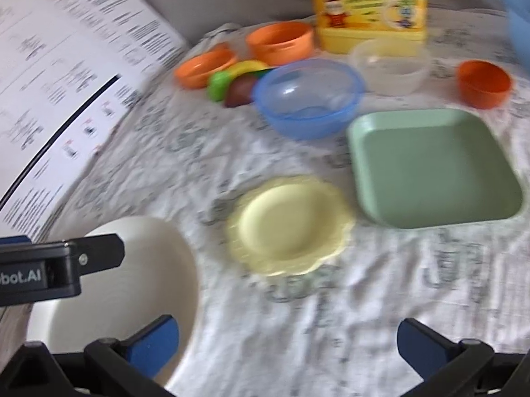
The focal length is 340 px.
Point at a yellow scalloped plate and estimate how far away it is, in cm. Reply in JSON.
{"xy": [292, 225], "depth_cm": 26.5}
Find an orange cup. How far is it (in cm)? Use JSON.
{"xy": [482, 83], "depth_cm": 30.9}
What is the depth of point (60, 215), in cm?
35.1
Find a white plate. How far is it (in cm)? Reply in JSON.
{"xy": [146, 275], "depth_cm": 25.9}
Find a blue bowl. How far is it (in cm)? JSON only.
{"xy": [306, 92], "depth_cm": 35.1}
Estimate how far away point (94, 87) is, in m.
0.45
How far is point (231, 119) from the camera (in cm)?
36.6
